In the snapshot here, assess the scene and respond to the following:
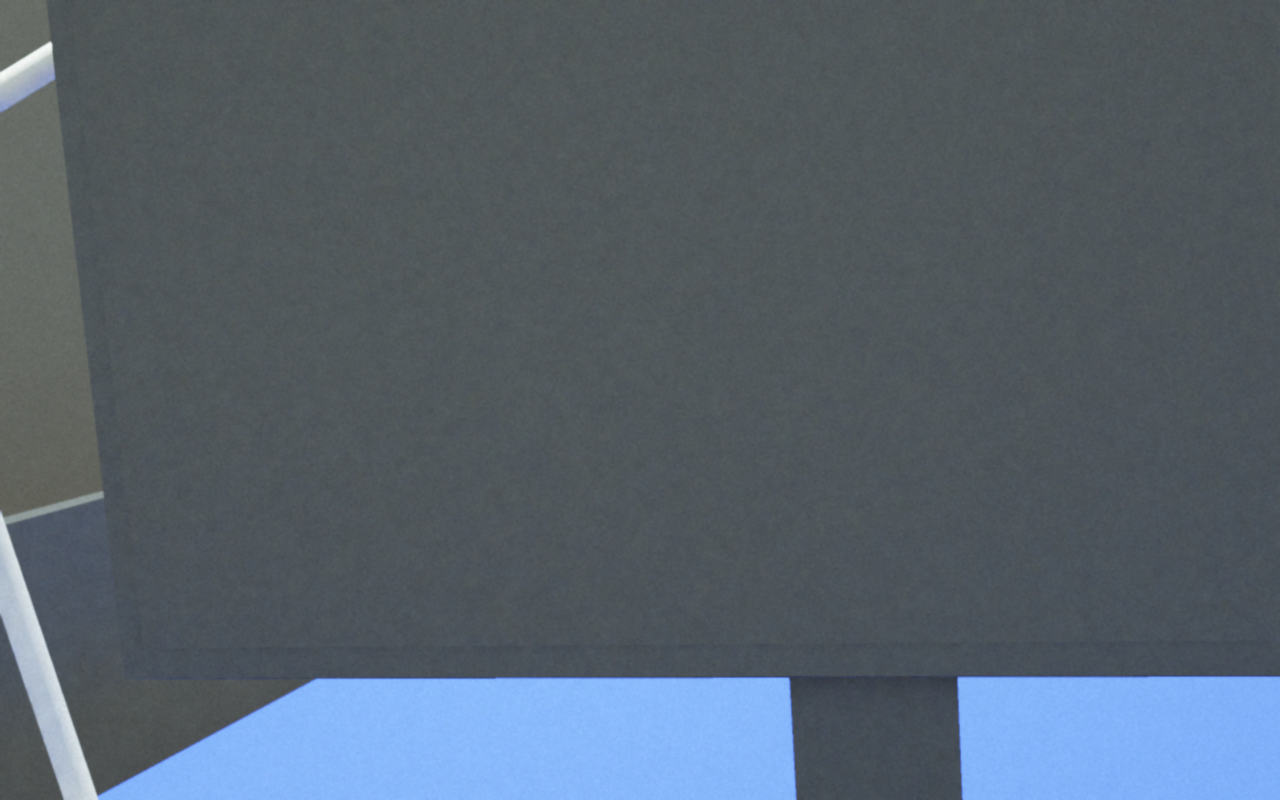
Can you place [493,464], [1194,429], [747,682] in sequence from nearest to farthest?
[1194,429]
[493,464]
[747,682]

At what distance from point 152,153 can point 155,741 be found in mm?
567

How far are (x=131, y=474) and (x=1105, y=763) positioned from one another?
0.480 m

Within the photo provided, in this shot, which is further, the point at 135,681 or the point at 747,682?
the point at 135,681

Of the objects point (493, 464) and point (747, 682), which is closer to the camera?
point (493, 464)

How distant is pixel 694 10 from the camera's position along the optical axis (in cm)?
43.3

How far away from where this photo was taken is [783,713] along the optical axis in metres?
0.790

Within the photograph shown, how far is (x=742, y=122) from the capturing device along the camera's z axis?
0.435 metres

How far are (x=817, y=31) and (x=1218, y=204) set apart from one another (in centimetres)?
13.0

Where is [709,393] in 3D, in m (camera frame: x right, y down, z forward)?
(0.022, -0.002, 0.448)

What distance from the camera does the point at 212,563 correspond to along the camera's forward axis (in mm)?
490

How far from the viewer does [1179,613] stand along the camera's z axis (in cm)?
42.9

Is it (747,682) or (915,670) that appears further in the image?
(747,682)

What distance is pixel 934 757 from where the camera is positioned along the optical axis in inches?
18.11

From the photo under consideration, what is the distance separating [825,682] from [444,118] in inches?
8.81

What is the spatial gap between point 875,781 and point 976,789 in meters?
0.229

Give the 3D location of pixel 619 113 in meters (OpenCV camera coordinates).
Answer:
(-0.006, -0.091, 0.442)

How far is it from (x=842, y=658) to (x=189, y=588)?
229mm

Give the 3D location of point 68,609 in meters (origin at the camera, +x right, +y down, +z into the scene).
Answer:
(-0.350, 0.128, 0.856)

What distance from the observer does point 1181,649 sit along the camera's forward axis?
43.1cm

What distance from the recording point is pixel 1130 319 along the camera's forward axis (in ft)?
1.379

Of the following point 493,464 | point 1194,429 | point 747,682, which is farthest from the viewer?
point 747,682

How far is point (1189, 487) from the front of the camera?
42.4cm
